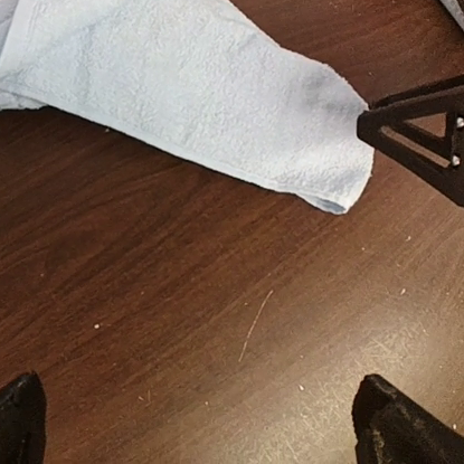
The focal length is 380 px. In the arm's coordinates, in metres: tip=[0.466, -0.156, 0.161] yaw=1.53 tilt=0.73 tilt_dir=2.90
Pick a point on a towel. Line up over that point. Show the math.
Towel: at (143, 50)
Going straight down, the gripper lands at: (159, 351)
Error right in the image: about -0.022 m
Error up in the image: about 0.195 m
Image right, in the arm's axes = (cos(yaw), sin(yaw)) = (cos(1.53), sin(1.53)) = (0.041, 0.999)
Image up, in the arm's axes = (-sin(yaw), cos(yaw)) = (-0.999, 0.041)
Move = error right * image right + error up * image up = -0.022 * (0.041, 0.999) + 0.195 * (-0.999, 0.041) = (-0.196, -0.014) m
Goal = tip + move = (0.466, -0.156) + (-0.196, -0.014) = (0.270, -0.170) m
Distance to move = sqrt((-0.196)^2 + (-0.014)^2) = 0.196 m
Lined up before moving (within 0.02 m)? 0.196 >= 0.02, so no
